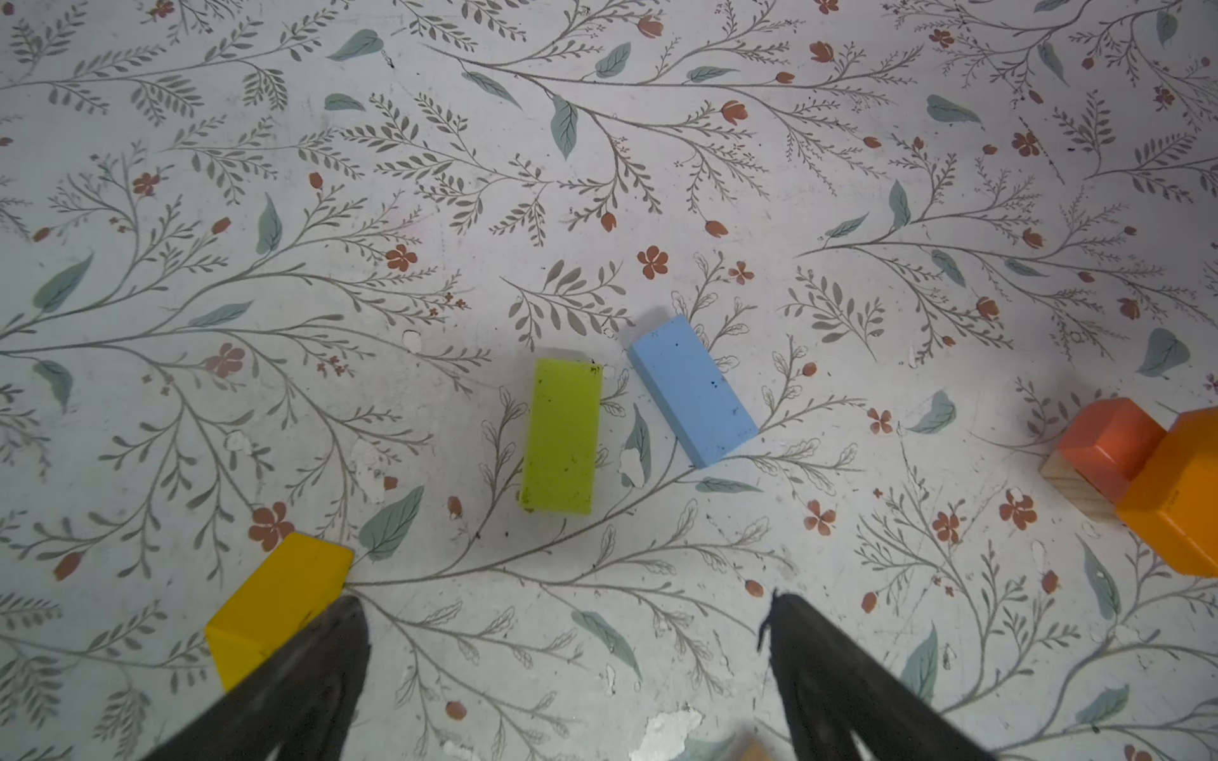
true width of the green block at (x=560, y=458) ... 3 centimetres
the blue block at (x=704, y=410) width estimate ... 3 centimetres
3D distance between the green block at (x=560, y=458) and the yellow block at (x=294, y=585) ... 11 centimetres
